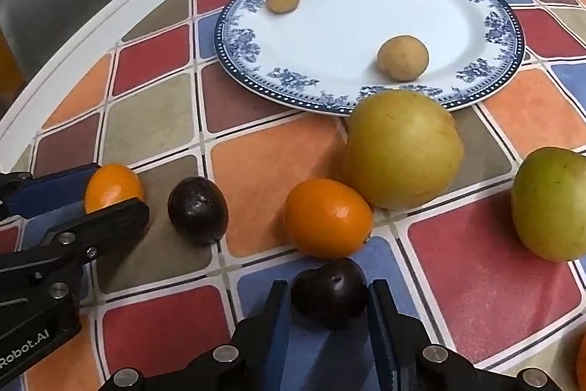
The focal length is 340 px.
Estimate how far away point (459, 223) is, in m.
0.144
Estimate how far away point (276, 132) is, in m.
0.175
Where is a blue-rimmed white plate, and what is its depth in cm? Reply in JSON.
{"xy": [499, 3], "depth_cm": 20.6}
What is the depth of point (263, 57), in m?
0.192
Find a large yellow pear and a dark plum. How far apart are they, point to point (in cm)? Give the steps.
Large yellow pear: pixel (403, 149), depth ≈ 11.8 cm
Dark plum: pixel (331, 298), depth ≈ 11.3 cm
Gap in the image plane ≈ 5.8 cm
Depth gap = 11.8 - 11.3 = 0.5 cm
Distance = √(gap in the image plane² + depth gap²) = √(5.8² + 0.5²) = 5.8 cm
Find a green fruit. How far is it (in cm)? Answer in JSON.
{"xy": [564, 202], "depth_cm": 10.3}
